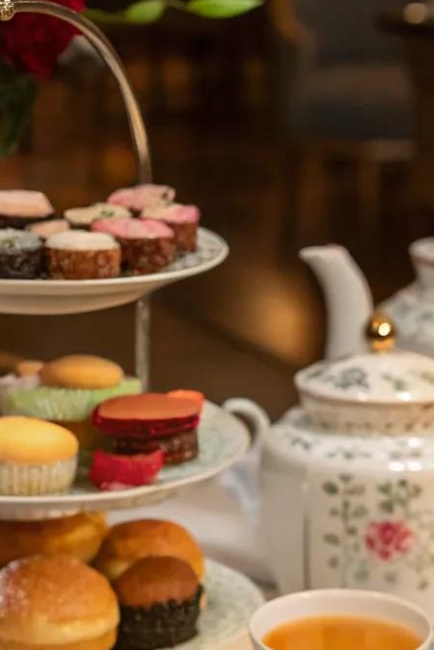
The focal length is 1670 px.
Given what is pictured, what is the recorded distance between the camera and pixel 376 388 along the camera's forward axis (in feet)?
3.76

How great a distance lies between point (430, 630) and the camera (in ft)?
3.18

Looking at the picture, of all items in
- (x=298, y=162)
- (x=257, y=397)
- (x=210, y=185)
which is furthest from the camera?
(x=210, y=185)

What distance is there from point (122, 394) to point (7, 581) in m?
0.17

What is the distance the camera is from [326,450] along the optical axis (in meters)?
1.13

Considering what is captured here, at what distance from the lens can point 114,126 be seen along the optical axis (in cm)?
810

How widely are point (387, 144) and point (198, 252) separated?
167 inches

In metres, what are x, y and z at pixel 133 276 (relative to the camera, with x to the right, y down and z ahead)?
(-0.05, -0.03, 1.02)

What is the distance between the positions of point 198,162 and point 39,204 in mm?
6020

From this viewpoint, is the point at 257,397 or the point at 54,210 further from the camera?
the point at 257,397

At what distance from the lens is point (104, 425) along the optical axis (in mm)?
1086

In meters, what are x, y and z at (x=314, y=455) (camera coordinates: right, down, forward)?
(0.07, 0.09, 1.13)

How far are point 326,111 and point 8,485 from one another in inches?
174

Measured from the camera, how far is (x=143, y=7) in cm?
130

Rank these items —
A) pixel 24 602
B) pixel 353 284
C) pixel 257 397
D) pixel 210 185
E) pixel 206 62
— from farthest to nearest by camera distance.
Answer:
1. pixel 206 62
2. pixel 210 185
3. pixel 257 397
4. pixel 353 284
5. pixel 24 602

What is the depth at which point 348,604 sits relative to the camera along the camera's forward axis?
1020 millimetres

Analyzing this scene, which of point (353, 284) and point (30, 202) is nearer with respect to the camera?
point (30, 202)

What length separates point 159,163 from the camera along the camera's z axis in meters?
6.96

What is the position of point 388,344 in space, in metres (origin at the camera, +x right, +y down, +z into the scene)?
(0.12, 0.01, 1.18)

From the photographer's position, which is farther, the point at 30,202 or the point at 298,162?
the point at 298,162

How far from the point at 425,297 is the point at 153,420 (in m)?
0.38

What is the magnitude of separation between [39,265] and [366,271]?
14.0 feet

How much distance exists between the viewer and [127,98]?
1.17m
